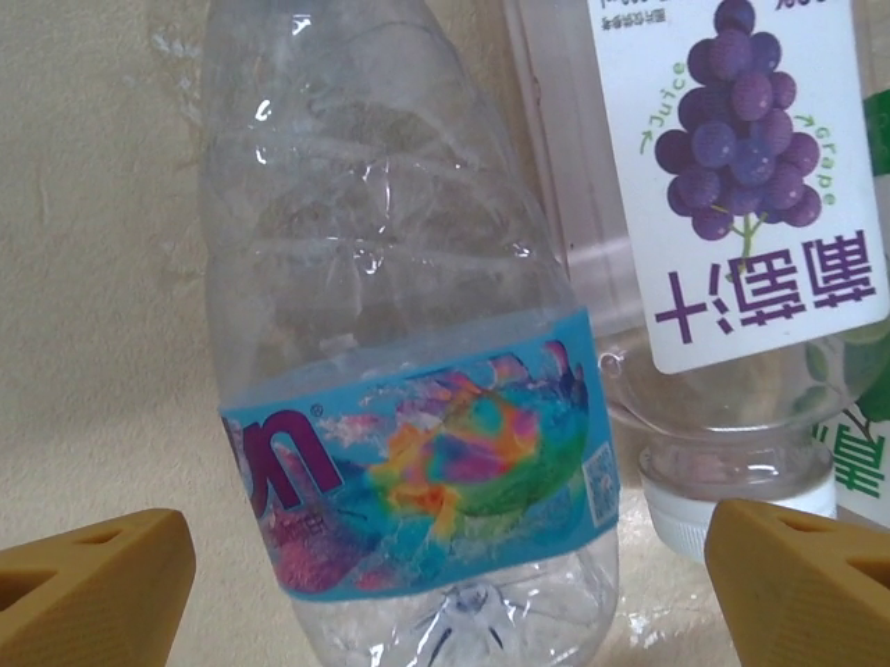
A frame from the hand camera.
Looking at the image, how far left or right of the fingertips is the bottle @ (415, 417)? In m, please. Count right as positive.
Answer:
-0.005
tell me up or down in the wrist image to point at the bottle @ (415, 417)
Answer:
up
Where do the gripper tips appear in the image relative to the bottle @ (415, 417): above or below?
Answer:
below
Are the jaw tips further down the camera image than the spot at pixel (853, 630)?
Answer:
no
